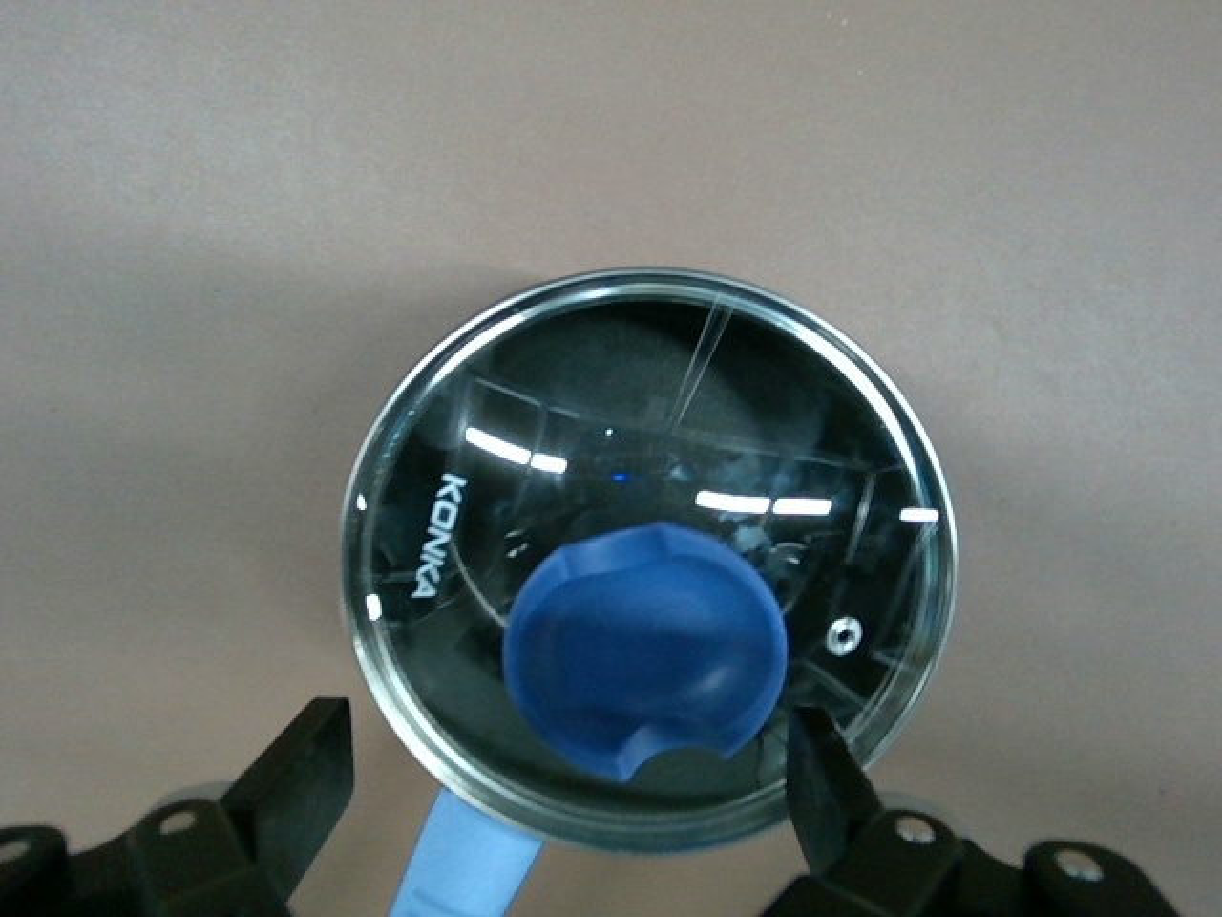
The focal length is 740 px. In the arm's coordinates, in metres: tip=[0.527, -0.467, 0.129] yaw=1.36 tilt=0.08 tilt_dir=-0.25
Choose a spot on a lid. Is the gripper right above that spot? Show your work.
Lid: at (604, 402)
Going straight down, the gripper lands at: (570, 746)
Error right in the image ≈ 0.007 m
Error up in the image ≈ 0.069 m
Image right, in the arm's axes = (cos(yaw), sin(yaw)) = (cos(1.36), sin(1.36)) = (0.209, 0.978)
Image up, in the arm's axes = (-sin(yaw), cos(yaw)) = (-0.978, 0.209)
Move = error right * image right + error up * image up = 0.007 * (0.209, 0.978) + 0.069 * (-0.978, 0.209) = (-0.066, 0.021) m
New position = tip + move = (0.527, -0.467) + (-0.066, 0.021) = (0.461, -0.446) m
Length of the move = sqrt((-0.066)^2 + 0.021^2) = 0.069 m
Lined up (within 0.02 m)? 0.069 >= 0.02, so no
